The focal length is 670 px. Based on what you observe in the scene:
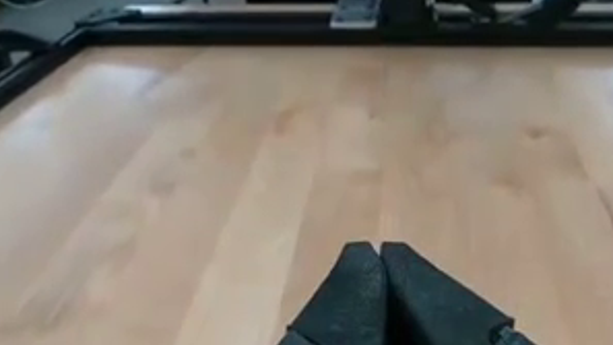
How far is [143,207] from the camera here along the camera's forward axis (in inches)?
18.15

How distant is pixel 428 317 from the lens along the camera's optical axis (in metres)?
0.08

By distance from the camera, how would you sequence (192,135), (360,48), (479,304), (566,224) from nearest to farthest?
(479,304)
(566,224)
(192,135)
(360,48)

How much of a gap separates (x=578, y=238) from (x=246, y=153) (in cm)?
25.3

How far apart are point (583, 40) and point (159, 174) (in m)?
0.48

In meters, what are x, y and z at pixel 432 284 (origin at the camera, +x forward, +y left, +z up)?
(0.088, -0.017, -0.015)

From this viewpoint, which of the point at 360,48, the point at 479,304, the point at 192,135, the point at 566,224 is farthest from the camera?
the point at 360,48

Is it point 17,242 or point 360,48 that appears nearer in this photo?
point 17,242

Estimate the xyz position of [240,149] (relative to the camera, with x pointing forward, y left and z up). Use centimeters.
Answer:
(53.4, 5.2, 1.8)

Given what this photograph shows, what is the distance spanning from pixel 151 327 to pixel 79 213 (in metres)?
0.14

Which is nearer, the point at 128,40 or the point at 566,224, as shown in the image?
the point at 566,224

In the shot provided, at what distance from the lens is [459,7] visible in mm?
753

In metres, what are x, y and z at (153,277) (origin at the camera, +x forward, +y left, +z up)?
(0.390, 0.088, -0.061)

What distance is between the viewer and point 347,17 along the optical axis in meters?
0.76

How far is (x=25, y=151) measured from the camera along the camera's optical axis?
548 mm

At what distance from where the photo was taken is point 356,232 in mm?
424

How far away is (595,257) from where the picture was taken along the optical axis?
1.272 ft

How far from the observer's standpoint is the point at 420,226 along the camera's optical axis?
425 mm

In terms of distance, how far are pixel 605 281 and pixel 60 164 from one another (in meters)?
0.40

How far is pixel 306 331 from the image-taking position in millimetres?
75

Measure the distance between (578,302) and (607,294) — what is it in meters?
0.02

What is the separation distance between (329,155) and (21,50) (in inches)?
15.84

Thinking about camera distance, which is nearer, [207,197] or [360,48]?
[207,197]
